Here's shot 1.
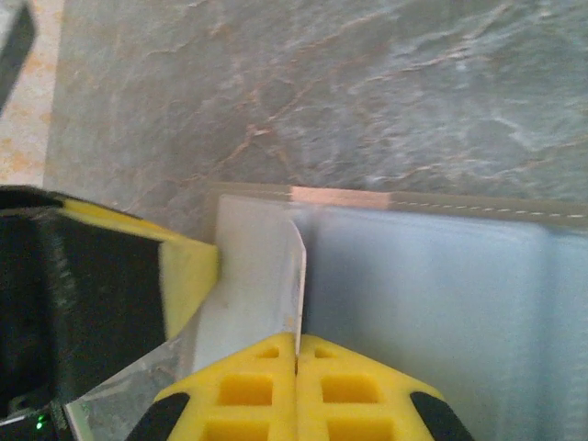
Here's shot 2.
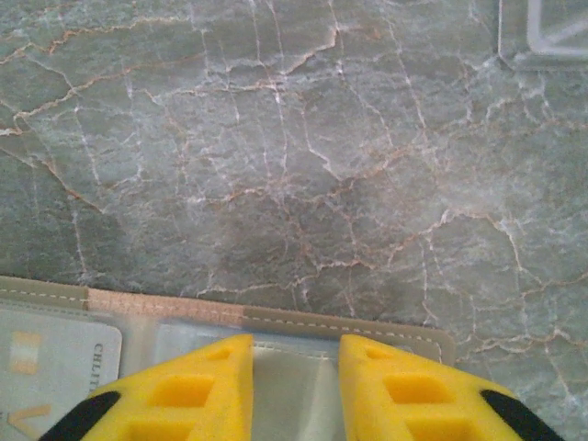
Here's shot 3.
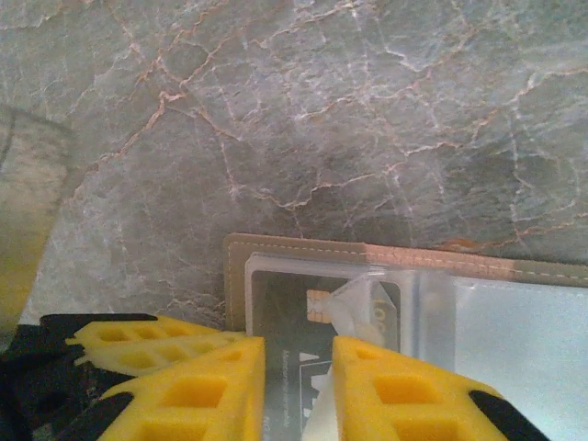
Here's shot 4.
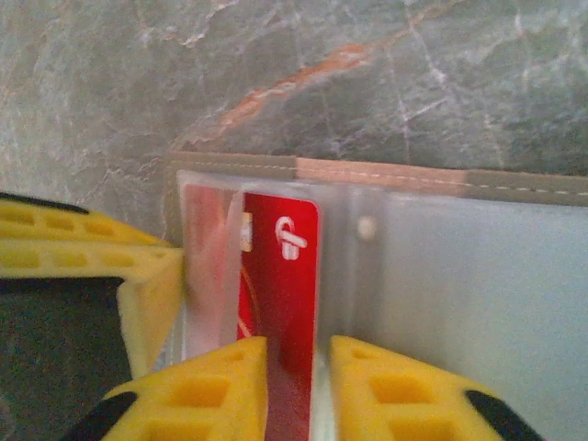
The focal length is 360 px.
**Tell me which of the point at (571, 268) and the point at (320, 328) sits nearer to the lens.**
Pretty sure it's the point at (571, 268).

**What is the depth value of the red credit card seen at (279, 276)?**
Maybe 9.5 cm.

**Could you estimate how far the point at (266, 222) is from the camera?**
Roughly 9.6 cm from the viewpoint.

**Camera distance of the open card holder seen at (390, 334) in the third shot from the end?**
Roughly 9.9 cm.

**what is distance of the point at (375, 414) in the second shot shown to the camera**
It's about 5.9 cm away.

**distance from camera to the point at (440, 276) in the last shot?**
Depth: 7.7 cm.

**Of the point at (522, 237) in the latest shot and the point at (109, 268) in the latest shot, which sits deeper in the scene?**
The point at (109, 268) in the latest shot lies farther out.

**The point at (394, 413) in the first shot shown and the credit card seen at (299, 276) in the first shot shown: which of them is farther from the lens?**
Probably the credit card seen at (299, 276) in the first shot shown.

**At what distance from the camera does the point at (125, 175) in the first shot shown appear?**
That's 25.6 cm.

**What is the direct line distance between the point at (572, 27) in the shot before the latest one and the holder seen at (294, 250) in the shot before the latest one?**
Straight line: 10.3 cm.

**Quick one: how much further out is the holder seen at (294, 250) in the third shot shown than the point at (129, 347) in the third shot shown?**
Around 2.8 cm, I think.

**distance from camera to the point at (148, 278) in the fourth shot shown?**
The depth is 9.7 cm.

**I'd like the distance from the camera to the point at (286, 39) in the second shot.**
The camera is 10.0 cm from the point at (286, 39) in the second shot.

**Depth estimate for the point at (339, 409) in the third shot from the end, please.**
Somewhere near 10.0 cm.

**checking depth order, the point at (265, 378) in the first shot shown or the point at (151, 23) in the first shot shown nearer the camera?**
Going with the point at (265, 378) in the first shot shown.

